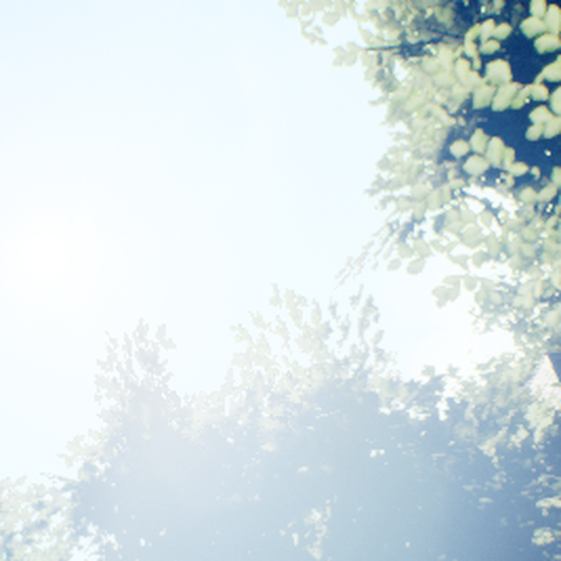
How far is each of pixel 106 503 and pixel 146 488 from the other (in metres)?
0.55

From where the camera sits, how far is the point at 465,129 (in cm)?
355

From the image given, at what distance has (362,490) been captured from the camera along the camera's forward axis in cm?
640

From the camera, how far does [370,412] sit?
691cm

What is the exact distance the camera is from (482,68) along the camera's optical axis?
10.7 ft

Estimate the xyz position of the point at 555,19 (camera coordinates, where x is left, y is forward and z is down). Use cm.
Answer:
(-68, 203, -63)

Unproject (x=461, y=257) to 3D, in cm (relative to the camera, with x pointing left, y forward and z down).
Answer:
(-57, 239, -4)

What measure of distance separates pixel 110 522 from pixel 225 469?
62.9 inches

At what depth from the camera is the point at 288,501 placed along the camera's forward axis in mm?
7889

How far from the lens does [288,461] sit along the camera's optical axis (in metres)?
7.60

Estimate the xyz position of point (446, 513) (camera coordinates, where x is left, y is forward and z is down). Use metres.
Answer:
(-1.61, 6.68, 2.36)

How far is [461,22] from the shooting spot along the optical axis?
376 centimetres

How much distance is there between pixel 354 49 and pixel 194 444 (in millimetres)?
5086

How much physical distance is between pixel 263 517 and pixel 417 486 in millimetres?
1547

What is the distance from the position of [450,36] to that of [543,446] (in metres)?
19.0

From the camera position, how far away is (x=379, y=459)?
666 cm

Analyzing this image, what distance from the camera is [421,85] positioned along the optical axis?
12.4ft
